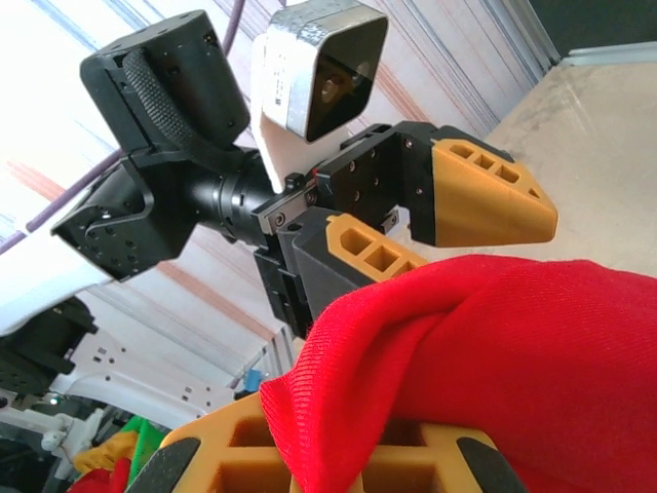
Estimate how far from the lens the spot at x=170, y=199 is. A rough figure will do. approximately 25 cm
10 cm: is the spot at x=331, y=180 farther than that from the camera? yes
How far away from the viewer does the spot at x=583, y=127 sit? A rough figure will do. approximately 58 cm
